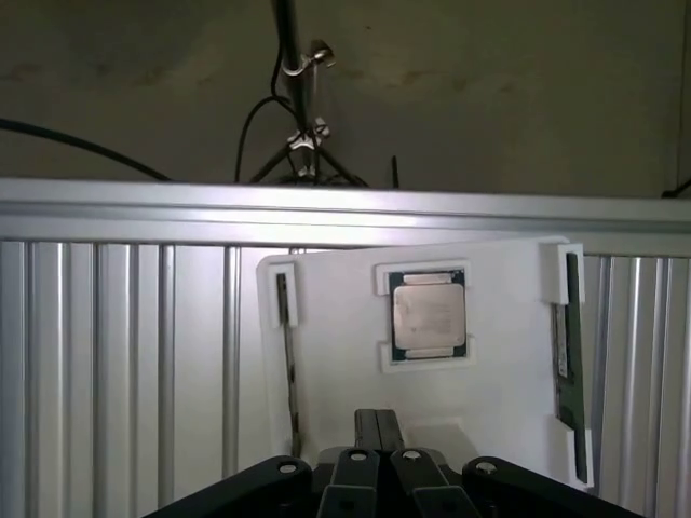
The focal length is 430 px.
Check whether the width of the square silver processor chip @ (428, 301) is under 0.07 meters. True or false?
true

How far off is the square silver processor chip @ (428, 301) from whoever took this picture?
I'd say 24.5 centimeters.

